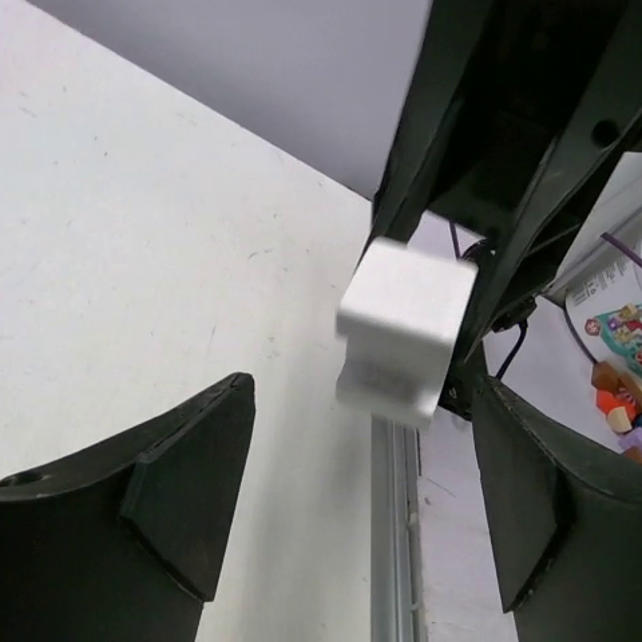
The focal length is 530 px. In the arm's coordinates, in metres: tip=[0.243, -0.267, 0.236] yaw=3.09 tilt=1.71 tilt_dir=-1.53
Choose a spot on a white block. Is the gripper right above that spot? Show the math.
White block: at (403, 306)
Where the gripper would land: (360, 385)
Gap right in the image ≈ -0.005 m (measured in the arm's xy plane; from this camera angle, the point appears right of the landing spot)
Gap up in the image ≈ 0.002 m
Image right, in the arm's axes = (cos(yaw), sin(yaw)) = (cos(3.09), sin(3.09)) = (-0.999, 0.052)
Image up, in the arm's axes = (-sin(yaw), cos(yaw)) = (-0.052, -0.999)
Move = gap right × image right + gap up × image up = -0.005 × (-0.999, 0.052) + 0.002 × (-0.052, -0.999) = (0.005, -0.002) m
Target = tip + move = (0.243, -0.267) + (0.005, -0.002) = (0.248, -0.269) m
Length of the move = √(0.005² + (-0.002)²) = 0.005 m
Lined up (within 0.02 m)? 0.005 < 0.02, so yes
